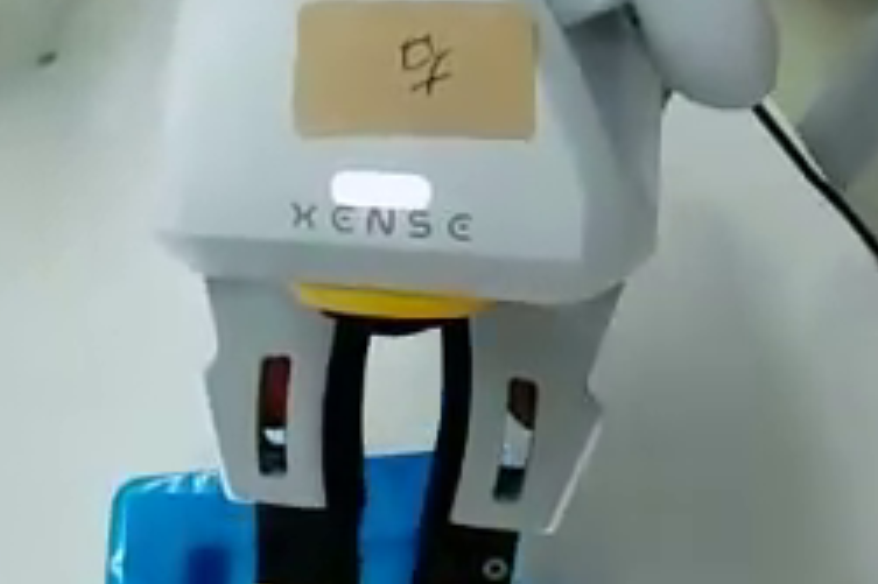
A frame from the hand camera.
[request] how long is the thing, the tan label
[A] 0.012 metres
[B] 0.026 metres
[reply] [B]
[request] As seen in the photo, which lies farther from the camera: the blue container or the tan label?
[A] the blue container
[B] the tan label
[reply] [A]
